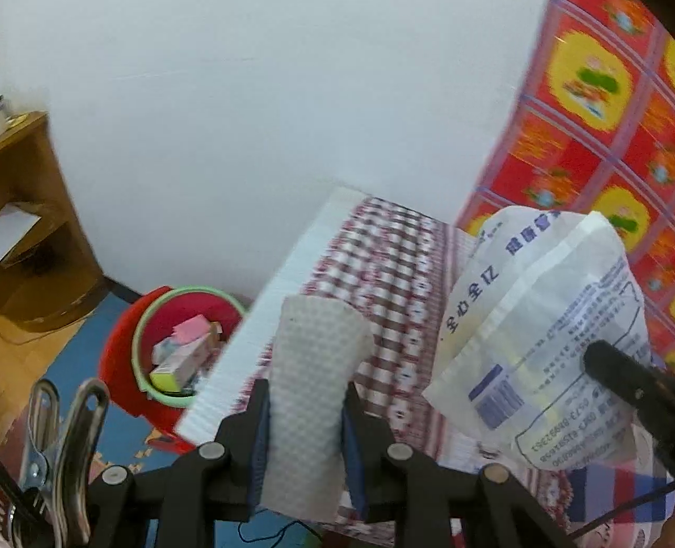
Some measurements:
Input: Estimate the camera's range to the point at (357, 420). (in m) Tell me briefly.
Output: The point at (357, 420) is at a depth of 0.093 m.
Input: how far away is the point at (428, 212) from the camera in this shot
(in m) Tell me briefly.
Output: The depth at the point at (428, 212) is 0.462 m.
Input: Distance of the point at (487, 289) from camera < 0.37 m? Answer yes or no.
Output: yes
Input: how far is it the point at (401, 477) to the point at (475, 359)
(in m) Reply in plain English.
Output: Straight-line distance, the point at (401, 477) to the point at (475, 359): 0.113 m.
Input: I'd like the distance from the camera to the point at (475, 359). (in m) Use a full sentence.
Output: The point at (475, 359) has a depth from the camera of 0.164 m.
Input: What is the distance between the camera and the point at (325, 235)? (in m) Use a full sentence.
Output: The point at (325, 235) lies at roughly 0.388 m from the camera.
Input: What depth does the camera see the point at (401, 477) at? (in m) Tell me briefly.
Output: The point at (401, 477) is at a depth of 0.068 m.
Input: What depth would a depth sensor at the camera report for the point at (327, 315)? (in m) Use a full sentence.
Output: Looking through the camera, the point at (327, 315) is about 0.119 m away.
